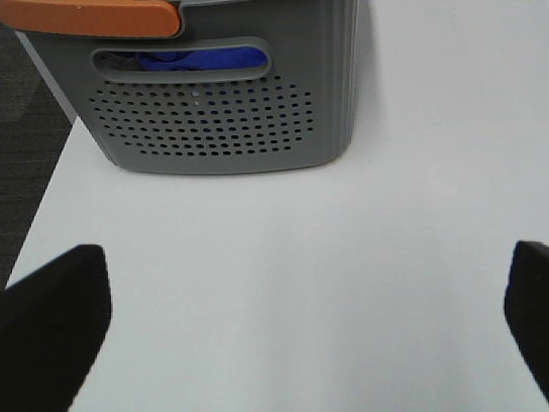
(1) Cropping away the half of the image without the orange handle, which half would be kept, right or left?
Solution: left
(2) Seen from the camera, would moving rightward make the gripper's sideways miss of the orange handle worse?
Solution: yes
